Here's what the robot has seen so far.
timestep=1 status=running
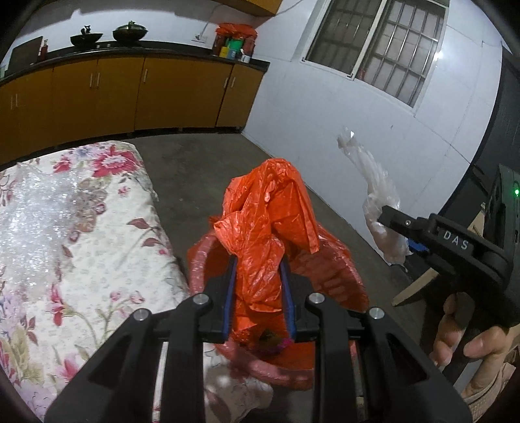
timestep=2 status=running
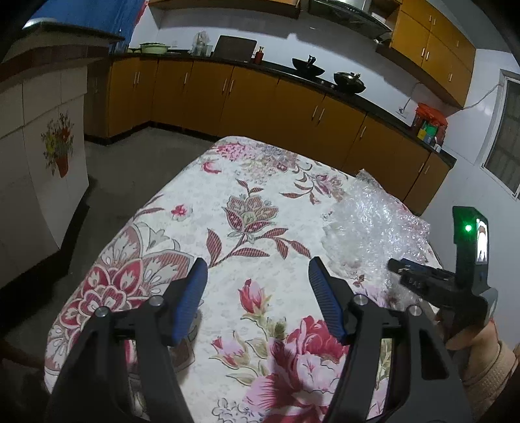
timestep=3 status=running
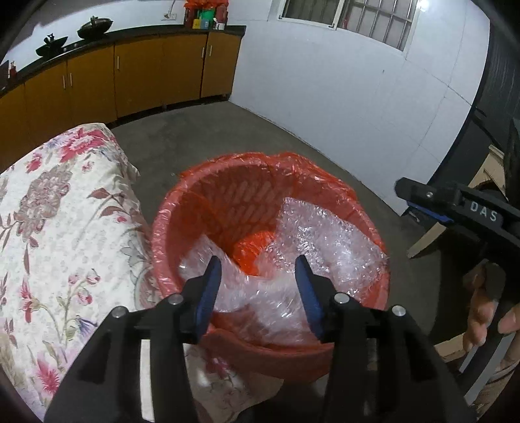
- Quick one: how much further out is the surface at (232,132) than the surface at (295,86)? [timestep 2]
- It's 0.30m farther away.
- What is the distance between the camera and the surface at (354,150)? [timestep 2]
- Close to 1.51m.
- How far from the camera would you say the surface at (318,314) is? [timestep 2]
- Looks like 0.17m.
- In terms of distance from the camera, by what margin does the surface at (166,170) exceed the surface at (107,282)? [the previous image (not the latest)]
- The surface at (166,170) is 1.08m farther back.
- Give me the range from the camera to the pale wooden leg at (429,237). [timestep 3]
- Approximately 0.78m.
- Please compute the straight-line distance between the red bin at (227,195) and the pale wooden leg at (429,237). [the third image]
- Around 1.10m, point to point.
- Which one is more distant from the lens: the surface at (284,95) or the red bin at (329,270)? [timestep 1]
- the surface at (284,95)
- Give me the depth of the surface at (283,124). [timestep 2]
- It's roughly 1.50m from the lens.
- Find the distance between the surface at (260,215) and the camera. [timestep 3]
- I'd say 0.35m.
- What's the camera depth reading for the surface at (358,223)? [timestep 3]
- It's about 0.27m away.
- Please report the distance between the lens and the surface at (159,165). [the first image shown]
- It's about 1.22m away.
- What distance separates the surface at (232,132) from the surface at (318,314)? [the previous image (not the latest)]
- It comes to 1.66m.
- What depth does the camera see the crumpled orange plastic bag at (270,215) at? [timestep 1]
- Looks like 0.12m.
